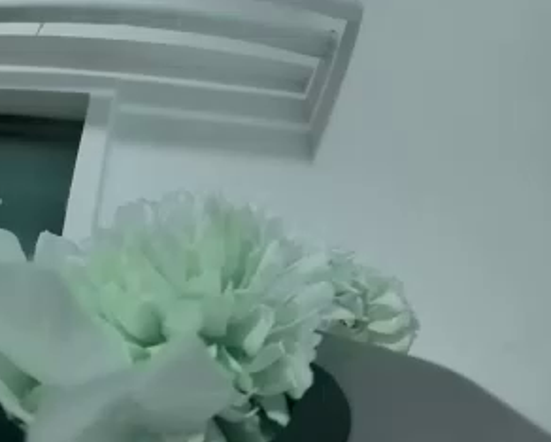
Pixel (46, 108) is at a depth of 0.97m.
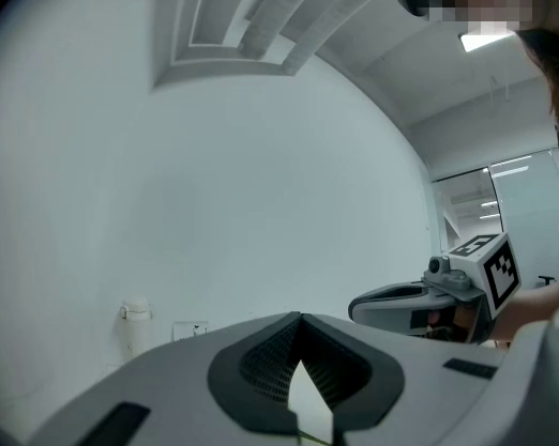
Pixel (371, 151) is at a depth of 0.92m.
